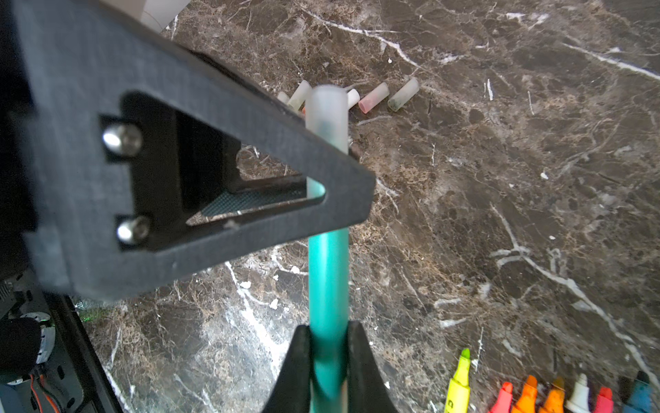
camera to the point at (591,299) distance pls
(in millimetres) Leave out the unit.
197
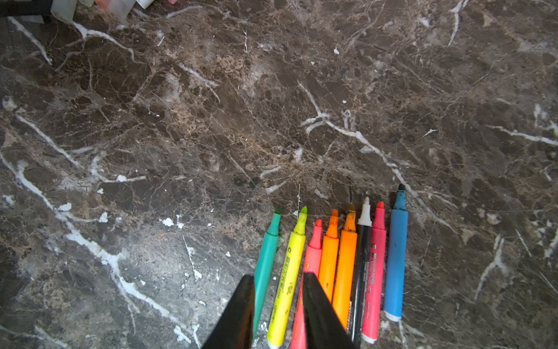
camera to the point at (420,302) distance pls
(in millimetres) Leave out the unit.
201
